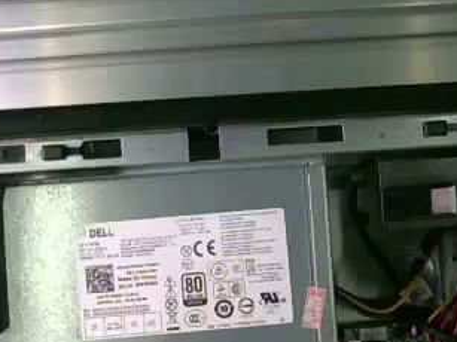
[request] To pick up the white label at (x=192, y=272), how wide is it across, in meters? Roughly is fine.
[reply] Approximately 0.04 meters.
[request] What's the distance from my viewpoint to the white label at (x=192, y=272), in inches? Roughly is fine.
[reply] About 8 inches.
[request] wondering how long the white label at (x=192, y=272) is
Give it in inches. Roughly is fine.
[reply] close to 3 inches
